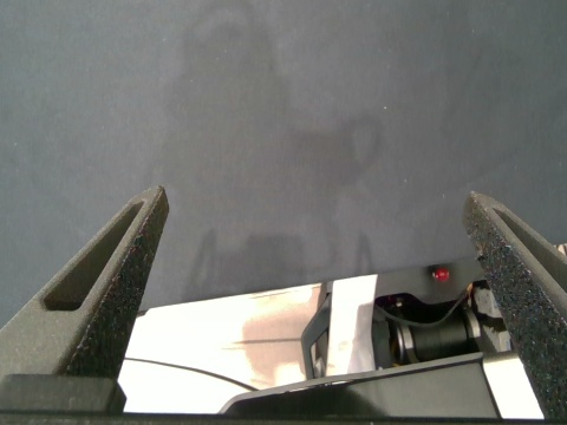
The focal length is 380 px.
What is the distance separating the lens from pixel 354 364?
0.783 m

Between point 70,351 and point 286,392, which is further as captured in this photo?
point 286,392

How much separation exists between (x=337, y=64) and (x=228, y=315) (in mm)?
856

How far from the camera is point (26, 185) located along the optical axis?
261 mm

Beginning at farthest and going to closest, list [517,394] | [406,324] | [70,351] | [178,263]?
[406,324], [517,394], [178,263], [70,351]

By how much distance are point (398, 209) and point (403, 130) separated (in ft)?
0.188

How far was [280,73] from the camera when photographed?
0.894 ft

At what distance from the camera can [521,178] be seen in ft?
0.920

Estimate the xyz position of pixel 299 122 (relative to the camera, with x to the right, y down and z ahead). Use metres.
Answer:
(0.011, -0.064, 0.272)

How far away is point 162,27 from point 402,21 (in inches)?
6.80

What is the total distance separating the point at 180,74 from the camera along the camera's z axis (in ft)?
0.880

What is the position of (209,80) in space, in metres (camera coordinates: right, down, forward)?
(-0.052, -0.093, 0.269)

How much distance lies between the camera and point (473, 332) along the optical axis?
0.810 m

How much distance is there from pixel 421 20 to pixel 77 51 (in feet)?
0.810

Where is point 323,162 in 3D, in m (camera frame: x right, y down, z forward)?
(0.028, -0.036, 0.273)

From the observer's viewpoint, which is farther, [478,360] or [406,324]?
[406,324]

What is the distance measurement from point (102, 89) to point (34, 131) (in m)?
0.055

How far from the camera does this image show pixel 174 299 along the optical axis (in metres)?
0.265

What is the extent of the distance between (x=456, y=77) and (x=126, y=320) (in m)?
0.280

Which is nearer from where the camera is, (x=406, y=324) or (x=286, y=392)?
(x=286, y=392)

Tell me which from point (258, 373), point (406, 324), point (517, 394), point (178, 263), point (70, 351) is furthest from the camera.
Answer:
point (258, 373)

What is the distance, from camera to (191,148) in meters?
0.268

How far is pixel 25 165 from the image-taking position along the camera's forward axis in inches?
10.29
